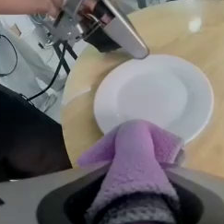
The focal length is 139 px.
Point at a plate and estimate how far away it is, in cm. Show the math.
Pixel: (152, 94)
Edges: (96, 90), (213, 103)
Span in pixels = √((213 - 96)² + (103 - 90)²) = 118 px
Real span ≈ 15.6 cm
Depth = focal length · real span / span in pixels = 139 · 15.6 / 118 = 18.4 cm
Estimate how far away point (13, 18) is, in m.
1.815
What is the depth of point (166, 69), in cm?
20.4
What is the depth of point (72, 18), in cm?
18.2
